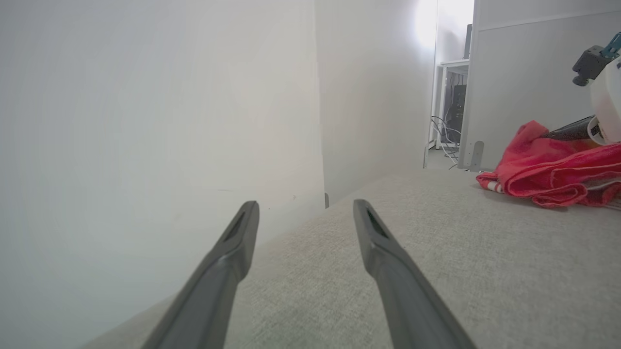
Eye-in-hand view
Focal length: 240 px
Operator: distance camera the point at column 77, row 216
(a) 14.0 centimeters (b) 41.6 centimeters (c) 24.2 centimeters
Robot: c
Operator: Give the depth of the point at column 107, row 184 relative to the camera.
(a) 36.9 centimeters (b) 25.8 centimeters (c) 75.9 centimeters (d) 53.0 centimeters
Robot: b
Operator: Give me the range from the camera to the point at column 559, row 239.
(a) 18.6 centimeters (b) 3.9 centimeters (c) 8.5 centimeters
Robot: a
